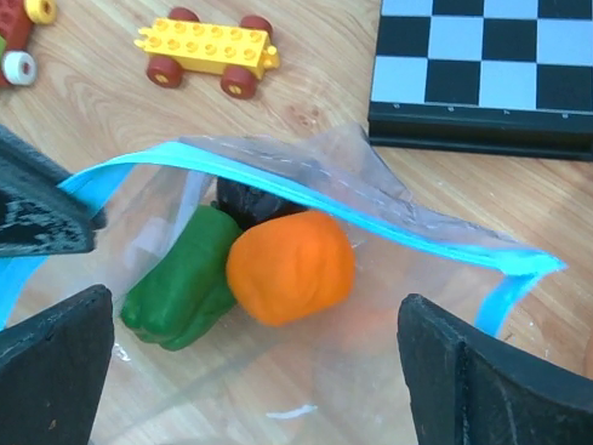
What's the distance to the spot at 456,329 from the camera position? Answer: 109 mm
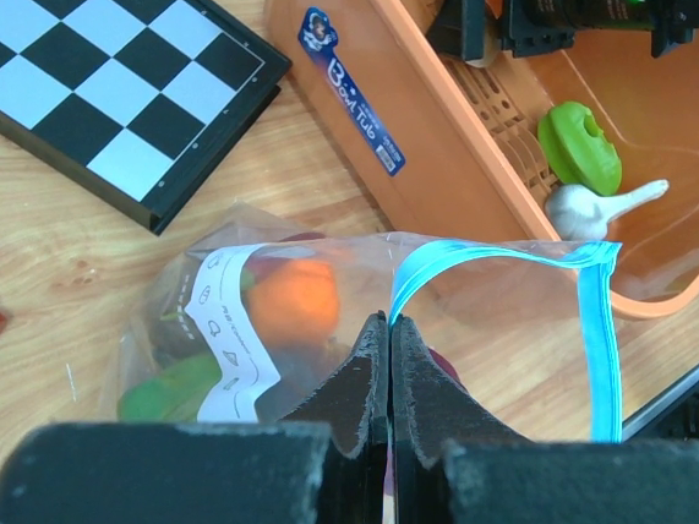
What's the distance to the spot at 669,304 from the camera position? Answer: 284 mm
